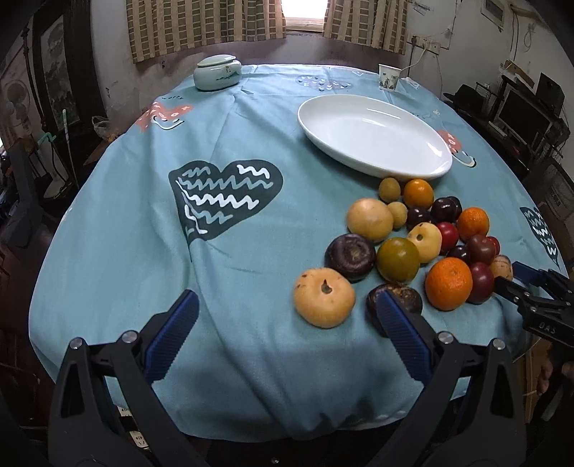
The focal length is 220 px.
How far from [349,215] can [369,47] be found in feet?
4.172

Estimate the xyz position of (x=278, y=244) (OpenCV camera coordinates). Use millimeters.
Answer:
(-8, 14, 197)

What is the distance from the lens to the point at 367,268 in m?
0.168

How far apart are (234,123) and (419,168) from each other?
0.309 m

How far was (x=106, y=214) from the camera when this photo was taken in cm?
20.7

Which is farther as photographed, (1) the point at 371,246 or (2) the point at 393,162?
(2) the point at 393,162

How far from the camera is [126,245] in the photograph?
18.6 centimetres

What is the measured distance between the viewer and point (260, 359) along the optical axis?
130mm

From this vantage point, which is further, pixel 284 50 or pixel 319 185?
pixel 284 50

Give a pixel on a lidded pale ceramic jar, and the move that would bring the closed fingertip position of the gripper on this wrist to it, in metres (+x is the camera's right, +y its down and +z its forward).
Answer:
[217, 72], offset (-0.175, -0.427, 0.305)

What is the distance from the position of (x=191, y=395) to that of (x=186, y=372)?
0.058ft

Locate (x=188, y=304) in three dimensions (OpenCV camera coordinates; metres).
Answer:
(-0.049, 0.038, 0.097)

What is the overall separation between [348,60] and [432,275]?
129.2 centimetres

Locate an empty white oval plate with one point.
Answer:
(373, 140)

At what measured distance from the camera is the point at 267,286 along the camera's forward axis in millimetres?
172

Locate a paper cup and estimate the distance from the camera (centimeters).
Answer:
(389, 77), 49.0 centimeters

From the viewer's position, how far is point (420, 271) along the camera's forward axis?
0.180m

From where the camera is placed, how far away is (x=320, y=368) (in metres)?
0.127

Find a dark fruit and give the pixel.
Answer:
(409,298)

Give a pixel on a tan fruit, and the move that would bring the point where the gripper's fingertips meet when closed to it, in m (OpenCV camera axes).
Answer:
[325,298], offset (0.026, 0.013, 0.012)

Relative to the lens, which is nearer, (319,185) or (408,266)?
(408,266)

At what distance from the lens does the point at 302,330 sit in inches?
5.84
